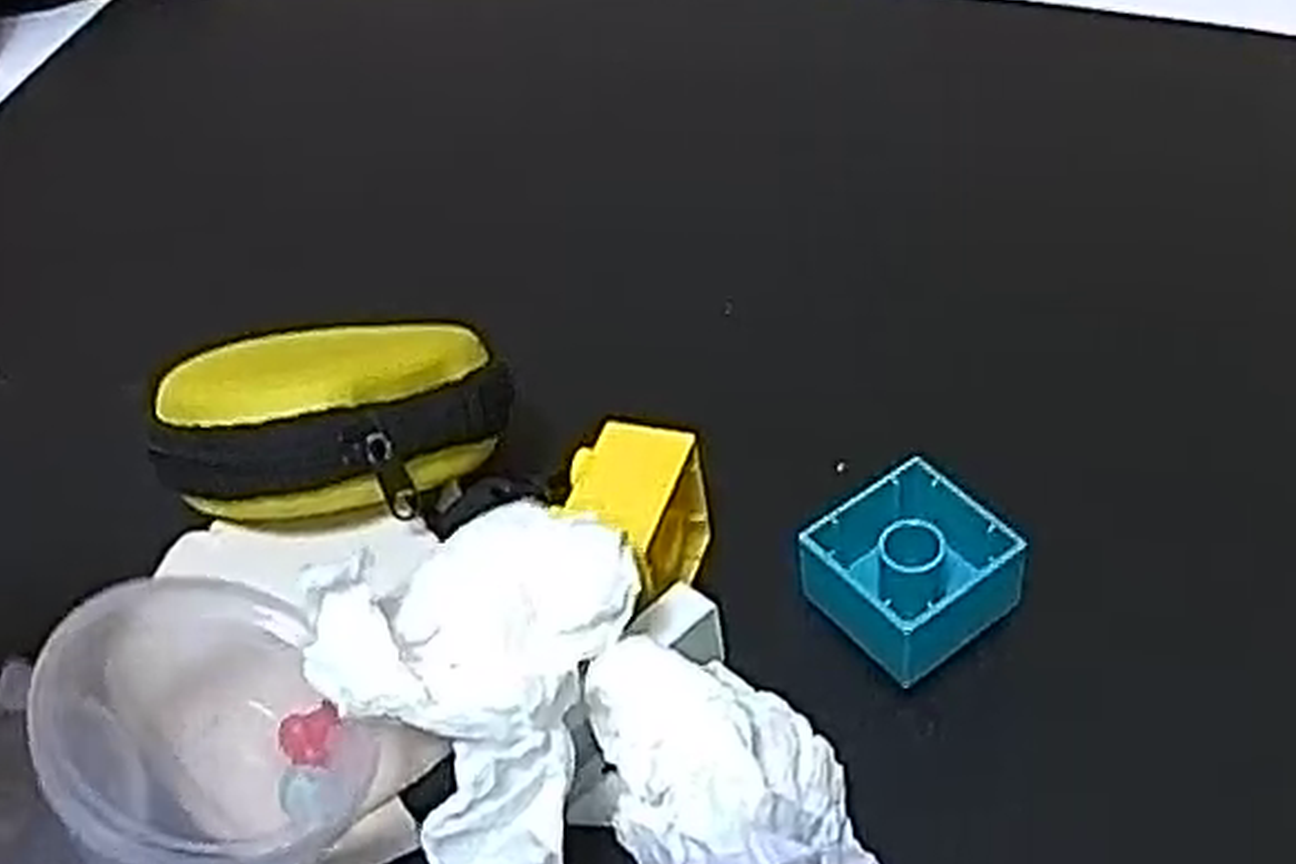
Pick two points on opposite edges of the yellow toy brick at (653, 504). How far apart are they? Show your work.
Real size ~ 3.4 cm
Endpoints: (592, 436), (704, 560)
Size in pixels = sqrt((704 - 592)**2 + (560 - 436)**2) = 167 px
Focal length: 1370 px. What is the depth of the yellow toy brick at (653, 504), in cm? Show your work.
Depth = focal length * real size / size in pixels = 1370 * 3.4 / 167 = 27.9 cm
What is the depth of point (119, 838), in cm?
21.9
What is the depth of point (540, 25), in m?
0.457
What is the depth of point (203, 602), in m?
0.253
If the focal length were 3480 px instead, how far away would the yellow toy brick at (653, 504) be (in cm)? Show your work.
Depth = focal length * real size / size in pixels = 3480 * 3.4 / 167 = 70.9 cm
